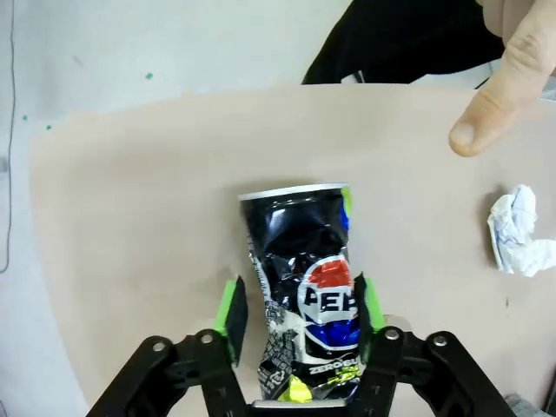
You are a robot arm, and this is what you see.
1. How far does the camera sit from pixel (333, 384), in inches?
Around 5.3 inches.
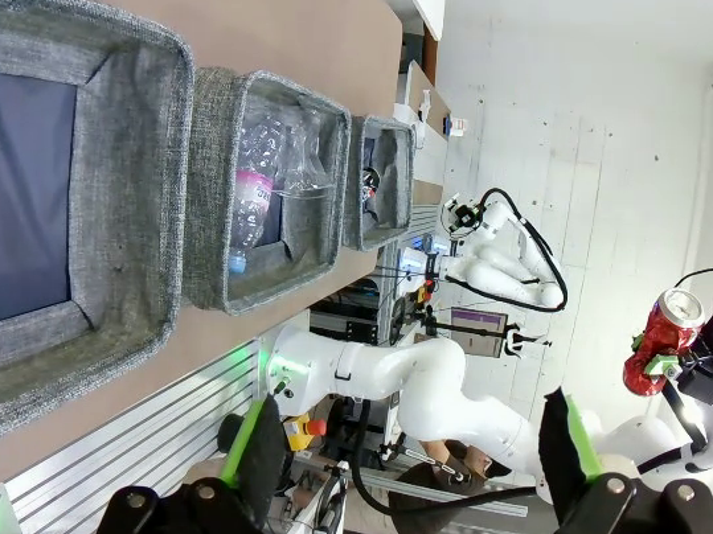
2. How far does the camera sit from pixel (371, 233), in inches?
Around 36.0 inches.
